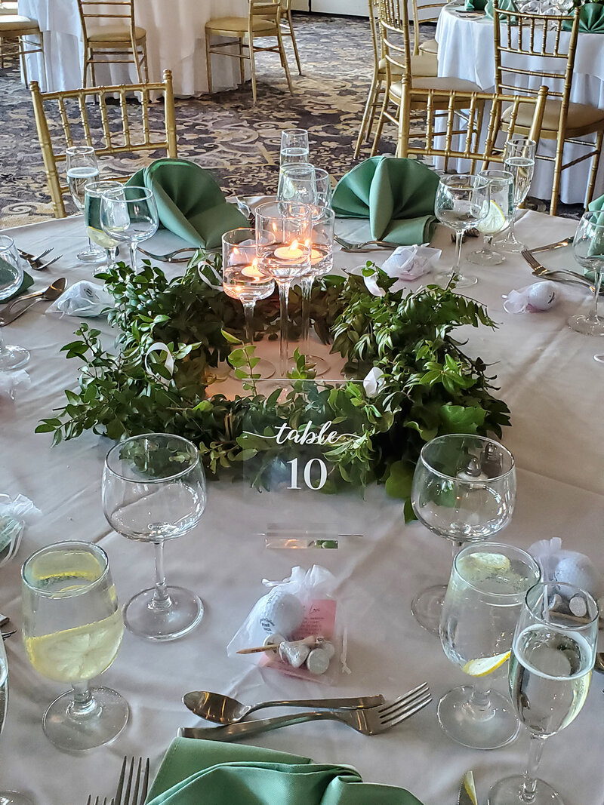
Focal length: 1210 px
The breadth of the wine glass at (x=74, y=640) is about 6.9 centimeters.
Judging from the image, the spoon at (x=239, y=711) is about 14.8 centimeters long.
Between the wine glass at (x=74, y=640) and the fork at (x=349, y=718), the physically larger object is the fork.
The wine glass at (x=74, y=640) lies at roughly 84.4 centimeters from the camera.
